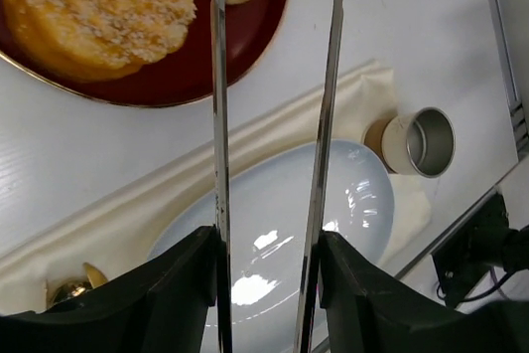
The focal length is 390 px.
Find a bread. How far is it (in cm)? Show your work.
Location: (95, 16)
Endpoints: (6, 16), (194, 16)
Size in pixels = 194 - 6 = 188 px
Actual size ≈ 12.0 cm
Distance from the camera = focal length × actual size / size in pixels = 390 × 12.0 / 188 = 24.9 cm
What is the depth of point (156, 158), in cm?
34.9
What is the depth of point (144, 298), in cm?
8.1
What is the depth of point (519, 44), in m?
0.67
